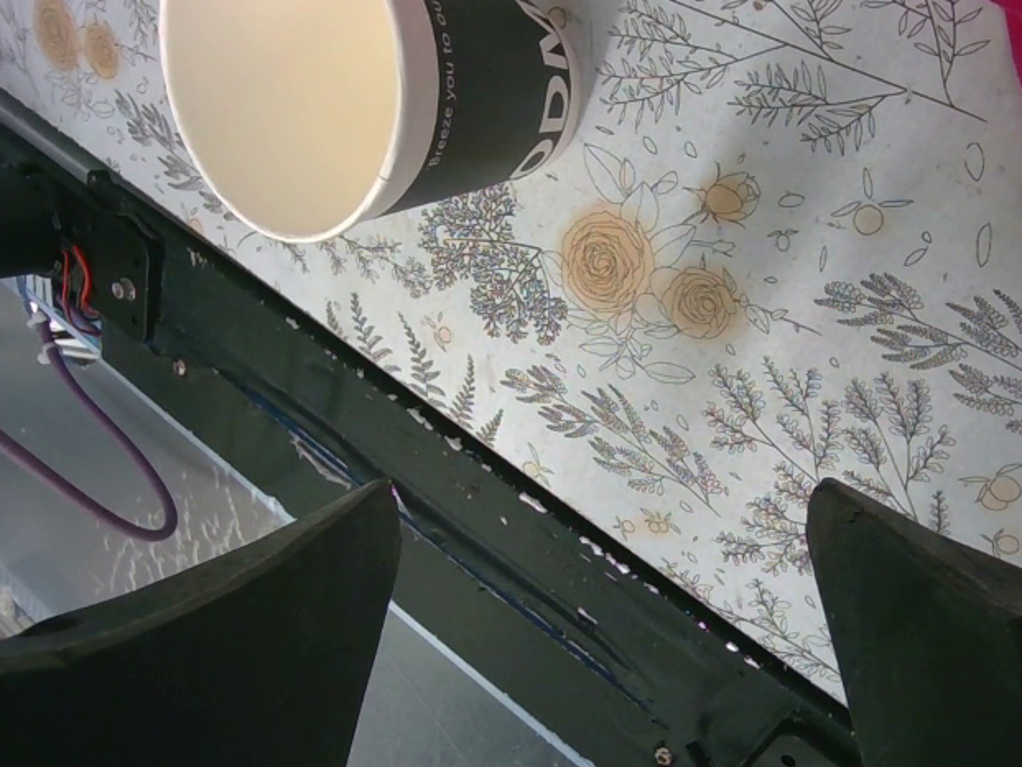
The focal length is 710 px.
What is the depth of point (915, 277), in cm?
22.7
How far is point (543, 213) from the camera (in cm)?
28.3
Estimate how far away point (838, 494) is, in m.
0.132
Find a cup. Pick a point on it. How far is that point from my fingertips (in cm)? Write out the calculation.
Where the fingertips would meet: pixel (601, 491), depth ~ 14.9 cm
Cup: pixel (364, 107), depth ~ 17.6 cm
Forward = object depth - fingertip depth = 17.6 - 14.9 = 2.7 cm
Right of the fingertips ~ -5.9 cm
Down from the fingertips ~ -9.2 cm
Distance = sqrt(forward**2 + right**2 + down**2) = sqrt(2.7**2 + (-5.9)**2 + (-9.2)**2) = 11.3 cm
